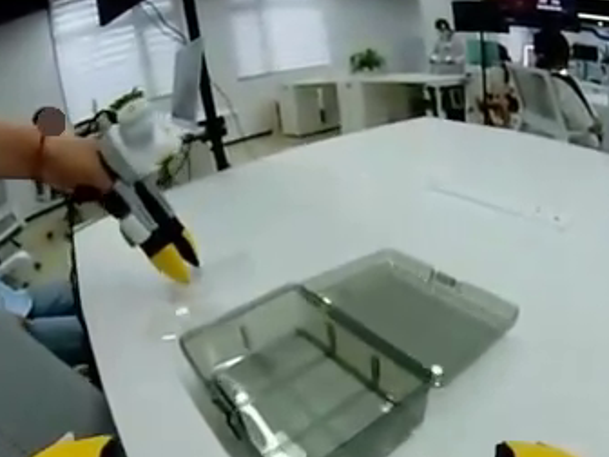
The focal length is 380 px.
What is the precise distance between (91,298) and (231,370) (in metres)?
0.273

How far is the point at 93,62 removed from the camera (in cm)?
409.3

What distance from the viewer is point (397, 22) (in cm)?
587.0

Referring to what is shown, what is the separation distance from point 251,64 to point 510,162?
493.0 centimetres

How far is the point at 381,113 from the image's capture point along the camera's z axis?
13.256 ft

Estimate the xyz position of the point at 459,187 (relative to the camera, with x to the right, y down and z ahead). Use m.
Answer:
(0.267, -0.076, 0.627)

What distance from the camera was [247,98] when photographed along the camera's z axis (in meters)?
5.109

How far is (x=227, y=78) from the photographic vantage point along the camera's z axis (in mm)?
4914

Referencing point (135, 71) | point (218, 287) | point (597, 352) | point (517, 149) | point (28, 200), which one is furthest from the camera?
point (135, 71)

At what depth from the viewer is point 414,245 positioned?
46.2 cm

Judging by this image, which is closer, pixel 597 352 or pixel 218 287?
pixel 597 352

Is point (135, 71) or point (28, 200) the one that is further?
point (135, 71)

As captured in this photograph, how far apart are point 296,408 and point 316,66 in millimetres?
5827

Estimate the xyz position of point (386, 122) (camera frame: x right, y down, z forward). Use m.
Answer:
(0.909, -1.200, 4.117)

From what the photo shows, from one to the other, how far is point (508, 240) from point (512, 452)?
0.381 meters

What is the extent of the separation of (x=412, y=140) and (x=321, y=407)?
0.862 m

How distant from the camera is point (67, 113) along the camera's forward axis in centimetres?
408.6

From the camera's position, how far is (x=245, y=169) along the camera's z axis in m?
0.913

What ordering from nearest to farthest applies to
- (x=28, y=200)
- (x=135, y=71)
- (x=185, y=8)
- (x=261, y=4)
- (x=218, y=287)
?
(x=218, y=287)
(x=185, y=8)
(x=28, y=200)
(x=135, y=71)
(x=261, y=4)

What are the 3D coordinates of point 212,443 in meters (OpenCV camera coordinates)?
(-0.067, 0.152, 0.238)

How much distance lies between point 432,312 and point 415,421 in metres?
0.109

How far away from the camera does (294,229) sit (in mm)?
554

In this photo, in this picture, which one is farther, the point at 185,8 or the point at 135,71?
the point at 135,71
